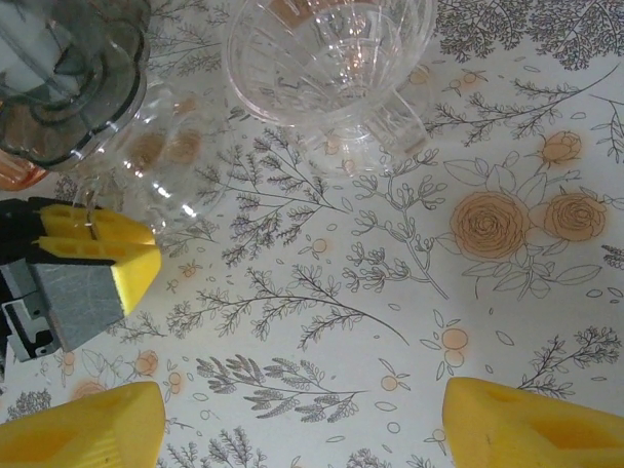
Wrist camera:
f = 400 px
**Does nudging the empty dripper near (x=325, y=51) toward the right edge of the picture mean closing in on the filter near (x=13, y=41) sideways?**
no

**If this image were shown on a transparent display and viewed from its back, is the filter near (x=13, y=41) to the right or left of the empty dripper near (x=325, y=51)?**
right

